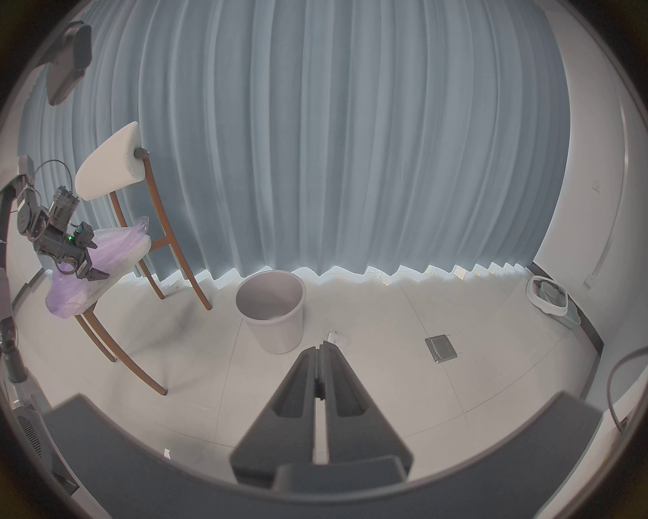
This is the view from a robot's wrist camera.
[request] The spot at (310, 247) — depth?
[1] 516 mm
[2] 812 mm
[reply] 2
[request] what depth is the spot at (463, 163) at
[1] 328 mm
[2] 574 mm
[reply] 2
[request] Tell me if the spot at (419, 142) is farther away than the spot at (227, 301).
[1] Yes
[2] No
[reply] 2
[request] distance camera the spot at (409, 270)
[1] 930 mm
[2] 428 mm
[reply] 1
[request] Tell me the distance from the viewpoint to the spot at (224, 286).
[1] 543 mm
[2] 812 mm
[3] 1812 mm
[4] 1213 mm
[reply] 2
